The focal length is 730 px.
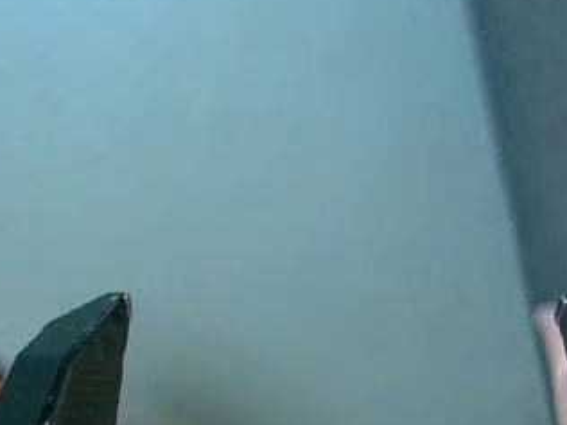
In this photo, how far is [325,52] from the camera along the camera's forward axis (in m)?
0.38

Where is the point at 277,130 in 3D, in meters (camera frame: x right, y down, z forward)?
(-0.004, -0.047, 0.415)

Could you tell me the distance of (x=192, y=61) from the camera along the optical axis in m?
0.39

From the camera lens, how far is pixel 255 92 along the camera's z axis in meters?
0.40

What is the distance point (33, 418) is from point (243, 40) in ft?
1.07

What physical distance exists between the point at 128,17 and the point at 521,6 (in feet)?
0.70

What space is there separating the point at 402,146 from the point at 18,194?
9.88 inches

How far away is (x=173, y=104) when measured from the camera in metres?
0.41

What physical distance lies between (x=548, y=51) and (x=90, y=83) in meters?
0.26

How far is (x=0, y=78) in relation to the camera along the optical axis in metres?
0.42

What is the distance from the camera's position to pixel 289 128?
1.354 feet

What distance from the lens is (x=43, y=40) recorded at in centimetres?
39.7

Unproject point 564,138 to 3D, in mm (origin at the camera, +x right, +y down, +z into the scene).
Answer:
(106, -28, 273)

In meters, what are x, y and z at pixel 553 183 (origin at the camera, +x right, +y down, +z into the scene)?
(0.108, -0.012, 0.287)

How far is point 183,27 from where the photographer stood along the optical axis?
381 millimetres

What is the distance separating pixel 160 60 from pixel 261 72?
55 mm

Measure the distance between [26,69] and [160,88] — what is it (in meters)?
0.08

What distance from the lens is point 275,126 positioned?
0.41m
